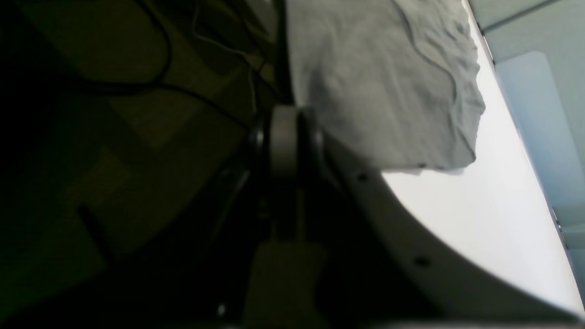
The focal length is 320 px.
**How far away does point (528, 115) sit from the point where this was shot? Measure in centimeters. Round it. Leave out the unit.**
86

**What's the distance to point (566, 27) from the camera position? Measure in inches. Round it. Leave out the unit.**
28

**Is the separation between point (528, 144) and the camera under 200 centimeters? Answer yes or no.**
yes

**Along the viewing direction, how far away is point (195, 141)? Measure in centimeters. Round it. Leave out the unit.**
90

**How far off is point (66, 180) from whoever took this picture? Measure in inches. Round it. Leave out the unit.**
26

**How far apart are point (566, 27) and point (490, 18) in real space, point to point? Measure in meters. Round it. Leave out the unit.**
0.15

